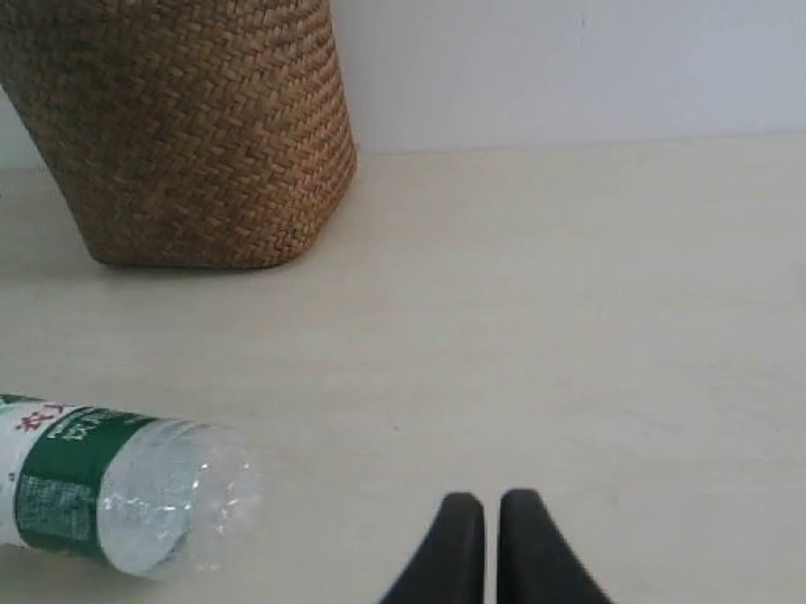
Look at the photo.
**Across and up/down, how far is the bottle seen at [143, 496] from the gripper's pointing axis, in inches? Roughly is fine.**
Left by 5 inches; down by 3 inches.

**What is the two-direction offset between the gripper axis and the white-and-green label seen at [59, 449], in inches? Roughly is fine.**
Left by 6 inches; down by 3 inches.

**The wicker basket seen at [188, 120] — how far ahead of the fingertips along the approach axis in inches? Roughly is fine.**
About 15 inches.

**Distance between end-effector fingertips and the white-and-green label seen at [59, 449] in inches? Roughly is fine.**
About 9 inches.

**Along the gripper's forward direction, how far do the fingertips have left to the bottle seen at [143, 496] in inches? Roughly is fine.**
About 6 inches.

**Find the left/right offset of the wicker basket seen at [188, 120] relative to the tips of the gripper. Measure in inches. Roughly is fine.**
Left by 7 inches.

